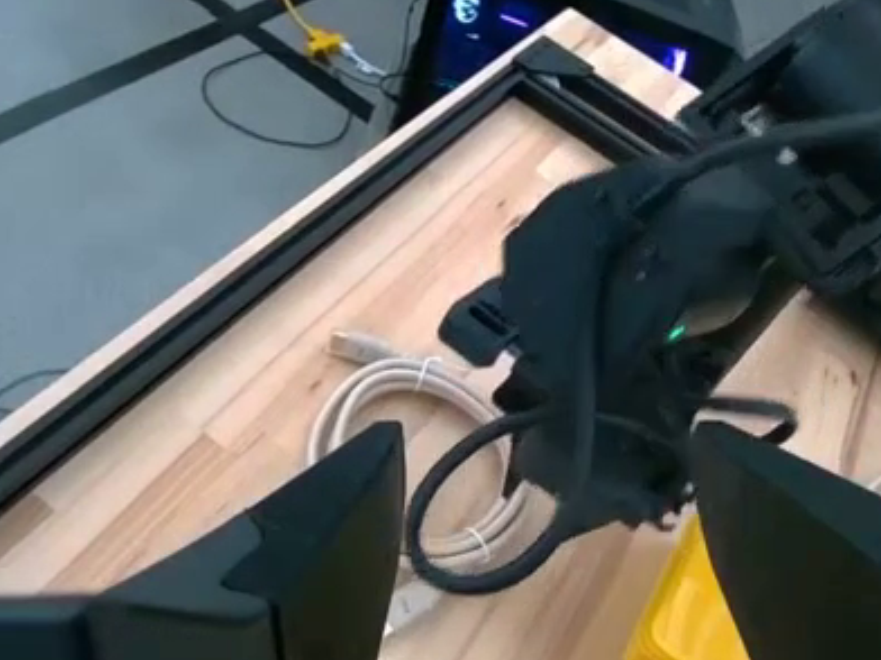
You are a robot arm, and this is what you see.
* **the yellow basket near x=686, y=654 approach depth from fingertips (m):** 0.18
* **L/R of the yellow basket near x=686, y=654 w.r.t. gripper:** right
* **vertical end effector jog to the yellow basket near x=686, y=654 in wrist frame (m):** down 0.21
